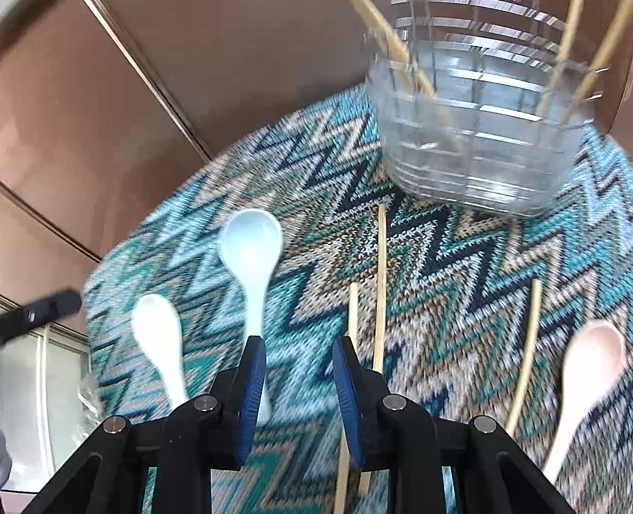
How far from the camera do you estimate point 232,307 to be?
0.703 feet

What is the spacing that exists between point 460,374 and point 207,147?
35.2 centimetres

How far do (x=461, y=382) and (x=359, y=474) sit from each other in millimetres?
80

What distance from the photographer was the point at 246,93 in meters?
0.302

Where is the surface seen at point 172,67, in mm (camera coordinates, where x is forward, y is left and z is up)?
(242, 143, 197)

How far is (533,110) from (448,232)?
105 millimetres

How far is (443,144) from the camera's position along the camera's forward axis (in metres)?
0.162

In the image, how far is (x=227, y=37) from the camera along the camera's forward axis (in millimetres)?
239

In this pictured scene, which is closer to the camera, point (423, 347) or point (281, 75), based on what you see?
point (423, 347)

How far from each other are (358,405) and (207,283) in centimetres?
18.2

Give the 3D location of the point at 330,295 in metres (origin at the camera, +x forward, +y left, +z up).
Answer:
(0.201, -0.009, -0.025)

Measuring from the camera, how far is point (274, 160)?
27.9 centimetres

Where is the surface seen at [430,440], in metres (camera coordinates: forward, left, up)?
(0.061, -0.029, -0.045)

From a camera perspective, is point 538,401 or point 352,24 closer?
point 538,401

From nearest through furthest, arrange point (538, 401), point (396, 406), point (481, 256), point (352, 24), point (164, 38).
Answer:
point (396, 406) < point (538, 401) < point (481, 256) < point (164, 38) < point (352, 24)

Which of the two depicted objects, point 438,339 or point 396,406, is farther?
point 438,339

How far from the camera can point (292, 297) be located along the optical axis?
0.677ft

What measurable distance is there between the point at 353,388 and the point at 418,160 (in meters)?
0.152

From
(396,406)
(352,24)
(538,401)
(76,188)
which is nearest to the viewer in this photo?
(396,406)

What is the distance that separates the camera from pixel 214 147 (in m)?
0.345

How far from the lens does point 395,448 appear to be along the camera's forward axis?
0.064m

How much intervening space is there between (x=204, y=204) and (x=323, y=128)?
0.450 ft

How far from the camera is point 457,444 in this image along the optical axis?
65 mm
